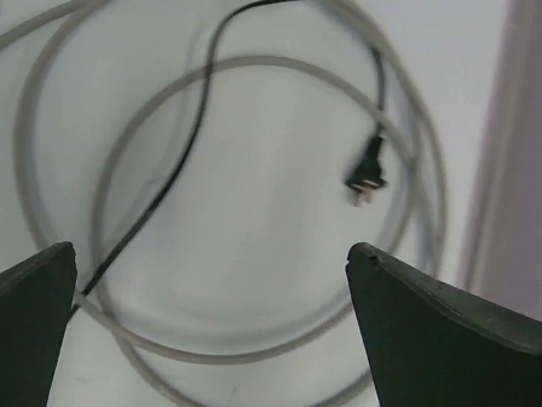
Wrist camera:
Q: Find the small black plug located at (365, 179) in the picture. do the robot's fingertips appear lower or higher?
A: lower
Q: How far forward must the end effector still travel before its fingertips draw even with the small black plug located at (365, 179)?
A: about 15 cm
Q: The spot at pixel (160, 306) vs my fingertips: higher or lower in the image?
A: lower
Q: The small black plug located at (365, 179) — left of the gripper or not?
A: no
